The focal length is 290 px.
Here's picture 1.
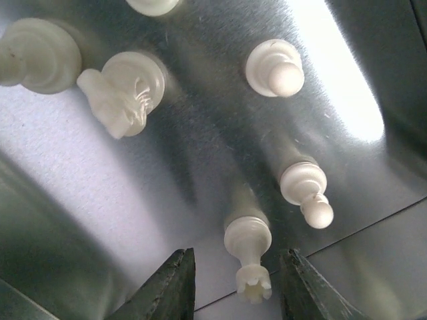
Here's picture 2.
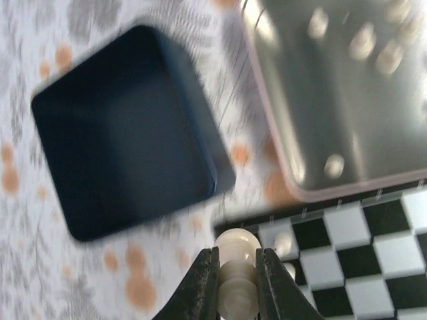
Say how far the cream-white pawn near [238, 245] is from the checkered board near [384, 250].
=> 18.9 cm
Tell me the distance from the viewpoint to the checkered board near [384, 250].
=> 23.5 cm
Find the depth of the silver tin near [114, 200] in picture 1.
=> 10.9 cm
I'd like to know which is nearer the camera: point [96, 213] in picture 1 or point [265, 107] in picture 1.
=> point [265, 107] in picture 1
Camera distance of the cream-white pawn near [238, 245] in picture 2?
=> 11.0 cm
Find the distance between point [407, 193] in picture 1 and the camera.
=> 10.3 cm
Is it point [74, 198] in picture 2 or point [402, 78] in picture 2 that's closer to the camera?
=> point [402, 78] in picture 2
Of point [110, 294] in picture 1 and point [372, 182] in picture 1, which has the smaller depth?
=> point [372, 182] in picture 1
